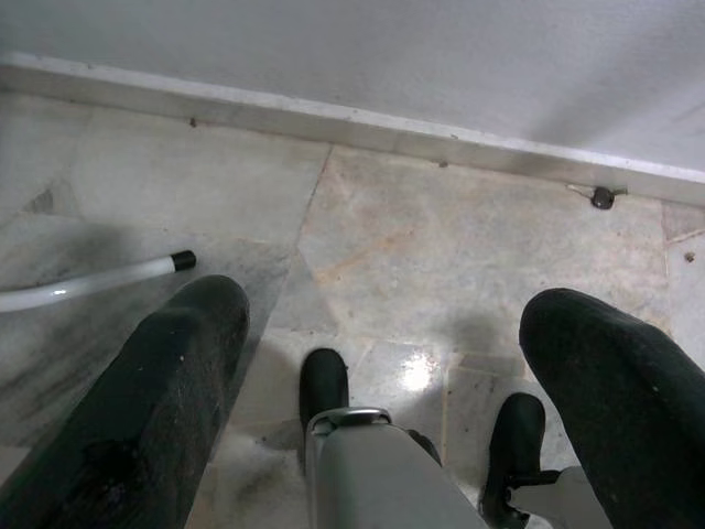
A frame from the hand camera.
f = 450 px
Camera-to-floor key located at (600, 197) range?
72.1 cm.
is the surface at (658, 215) closer than 40 cm to the camera
No.
Are the camera and the surface at (396, 256) less than 170 cm apart?
Yes.
How far is the surface at (376, 143) from me, looking through this camera?
68.2 cm.
Tell me the distance between the camera and the surface at (615, 105).
52.3 cm.
What's the depth to the surface at (411, 347)?
66.6 cm.
